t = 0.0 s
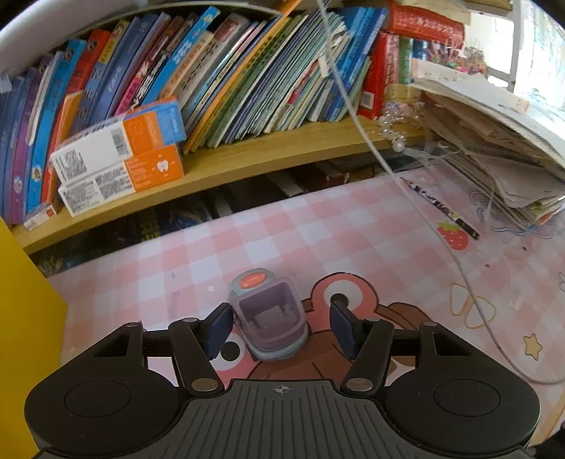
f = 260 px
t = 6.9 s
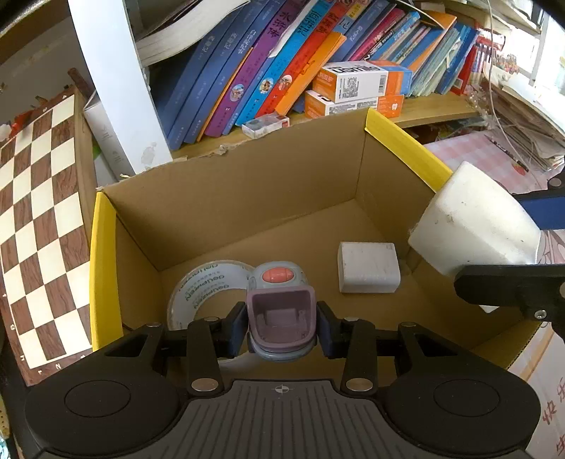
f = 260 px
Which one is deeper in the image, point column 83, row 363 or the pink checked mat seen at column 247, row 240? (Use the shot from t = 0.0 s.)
The pink checked mat seen at column 247, row 240.
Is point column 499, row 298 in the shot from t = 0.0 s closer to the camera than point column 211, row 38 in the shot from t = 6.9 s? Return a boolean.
True
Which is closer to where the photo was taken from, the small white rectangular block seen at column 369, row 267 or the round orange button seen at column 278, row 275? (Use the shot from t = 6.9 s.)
The round orange button.
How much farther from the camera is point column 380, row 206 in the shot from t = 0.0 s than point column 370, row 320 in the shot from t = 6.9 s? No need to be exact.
2 in.
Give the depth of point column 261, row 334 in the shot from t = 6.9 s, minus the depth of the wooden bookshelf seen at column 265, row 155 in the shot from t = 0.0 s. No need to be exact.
-6 in.
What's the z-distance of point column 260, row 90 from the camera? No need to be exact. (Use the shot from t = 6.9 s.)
12 in.
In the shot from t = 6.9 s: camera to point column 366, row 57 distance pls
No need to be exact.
12 in.
